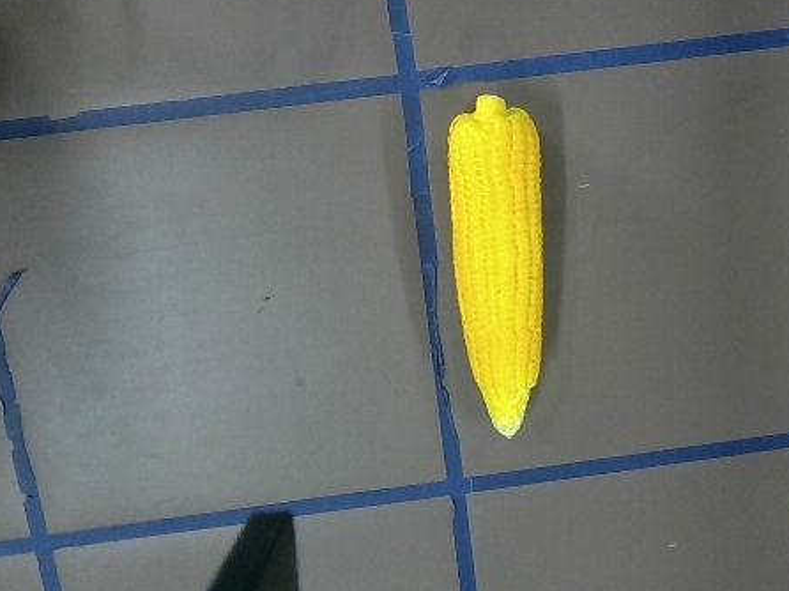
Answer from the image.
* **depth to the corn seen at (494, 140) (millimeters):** 410
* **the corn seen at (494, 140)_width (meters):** 0.045
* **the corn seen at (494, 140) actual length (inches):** 7.4
